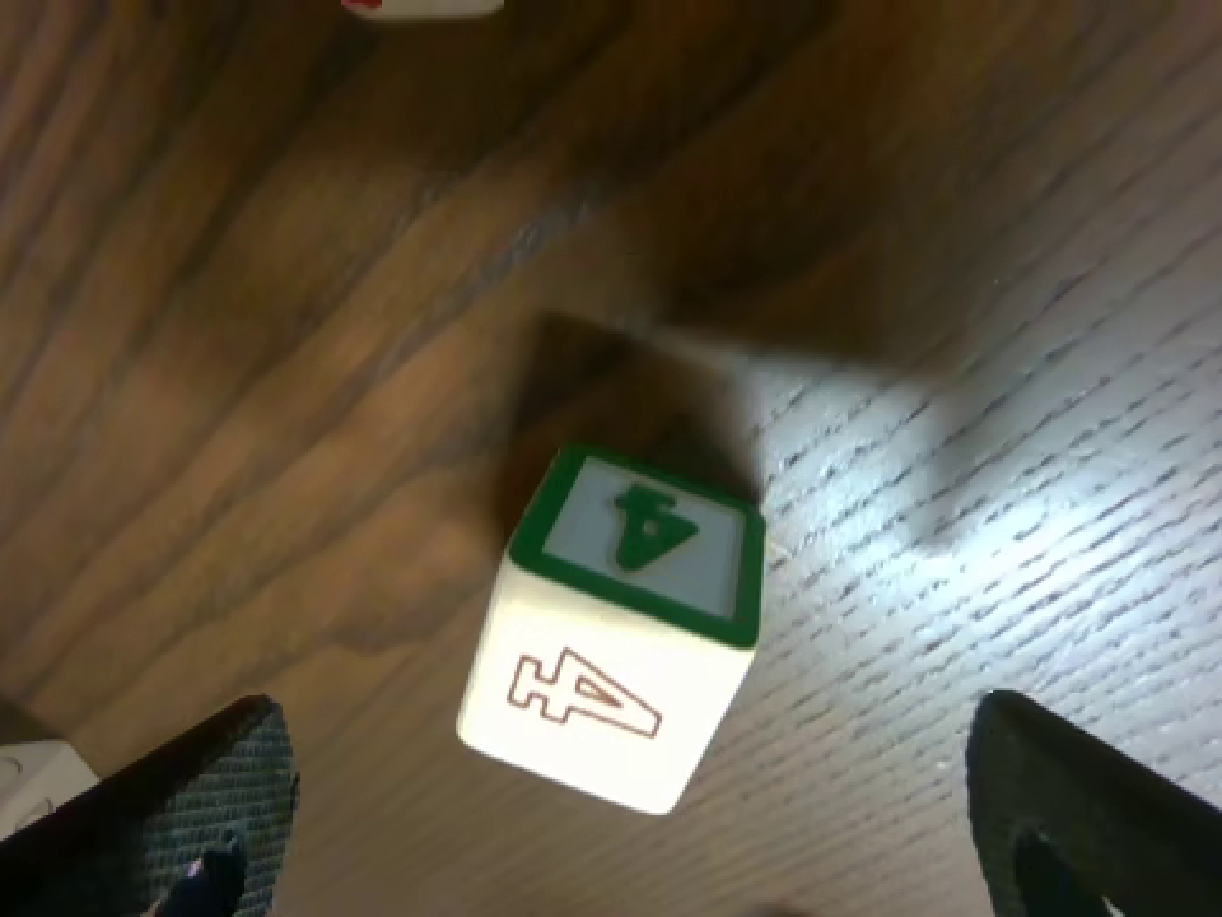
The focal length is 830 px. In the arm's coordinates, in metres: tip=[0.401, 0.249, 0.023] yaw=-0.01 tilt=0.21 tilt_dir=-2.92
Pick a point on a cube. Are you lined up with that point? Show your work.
Cube: at (617, 640)
Where the gripper would land: (622, 737)
Gap right in the picture ≈ -0.001 m
Gap up in the picture ≈ 0.015 m
Picture right, in the arm's axes = (cos(yaw), sin(yaw)) = (cos(-0.01), sin(-0.01)) = (1.000, -0.010)
Picture up, in the arm's axes = (-sin(yaw), cos(yaw)) = (0.010, 1.000)
Move = gap right * picture right + gap up * picture up = -0.001 * (1.000, -0.010) + 0.015 * (0.010, 1.000) = (-0.001, 0.015) m
Target = tip + move = (0.401, 0.249) + (-0.001, 0.015) = (0.400, 0.264) m
Distance to move = sqrt((-0.001)^2 + 0.015^2) = 0.015 m
Lined up (within 0.02 m)? 0.015 < 0.02, so yes
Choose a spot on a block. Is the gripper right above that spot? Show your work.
Block: at (11, 780)
Where the gripper would land: (622, 737)
Gap right in the picture ≈ -0.131 m
Gap up in the picture ≈ -0.061 m
Picture right, in the arm's axes = (cos(yaw), sin(yaw)) = (cos(-0.01), sin(-0.01)) = (1.000, -0.010)
Picture up, in the arm's axes = (-sin(yaw), cos(yaw)) = (0.010, 1.000)
Move = gap right * picture right + gap up * picture up = -0.131 * (1.000, -0.010) + (-0.061) * (0.010, 1.000) = (-0.132, -0.060) m
Target = tip + move = (0.401, 0.249) + (-0.132, -0.060) = (0.269, 0.189) m
Distance to move = sqrt((-0.132)^2 + (-0.060)^2) = 0.145 m
Lined up (within 0.02 m)? 0.145 >= 0.02, so no
